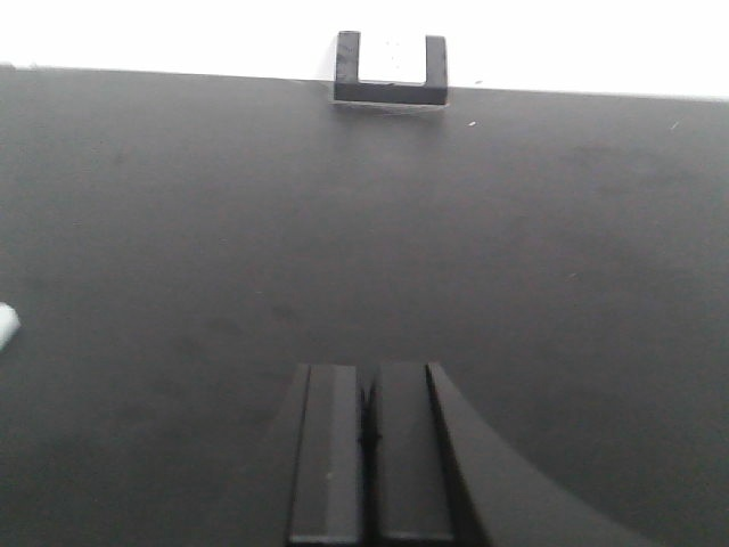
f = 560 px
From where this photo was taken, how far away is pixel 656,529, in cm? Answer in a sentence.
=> In this image, the depth of pixel 656,529 is roughly 26.0 centimeters.
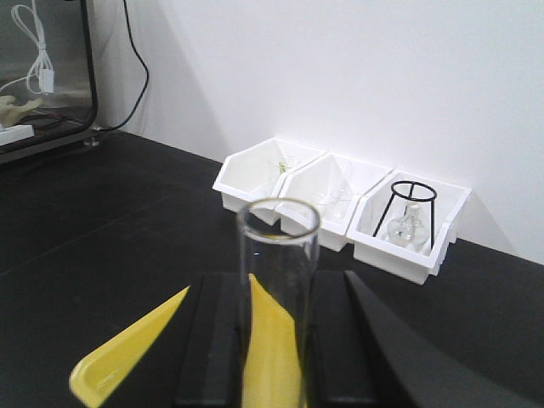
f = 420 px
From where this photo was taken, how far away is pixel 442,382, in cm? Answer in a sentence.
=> In this image, the depth of pixel 442,382 is roughly 6.8 centimeters.
